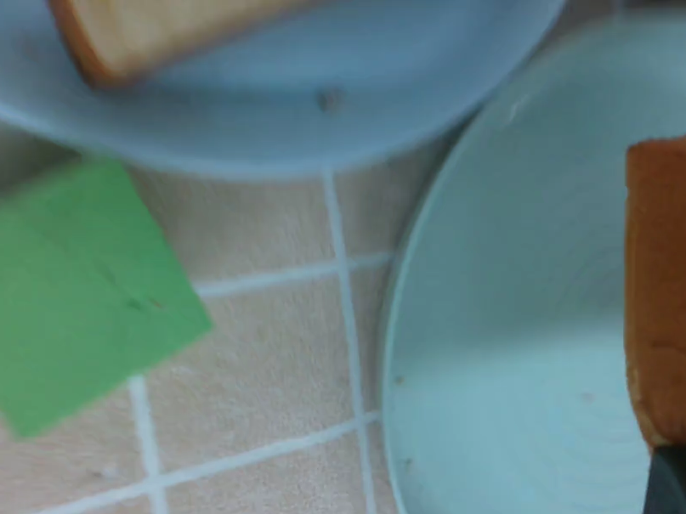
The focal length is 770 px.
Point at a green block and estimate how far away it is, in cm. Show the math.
Location: (51, 282)
Edges: (1, 198), (115, 386)
Size in pixels = sqrt((115 - 1)**2 + (386 - 198)**2) = 220 px
Physical size ~ 3.5 cm
Depth = focal length * physical size / size in pixels = 770 * 3.5 / 220 = 12.2 cm
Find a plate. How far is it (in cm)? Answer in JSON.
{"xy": [516, 452], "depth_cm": 22.3}
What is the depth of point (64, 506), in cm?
16.0
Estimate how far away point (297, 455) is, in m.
0.187
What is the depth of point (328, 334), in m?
0.189
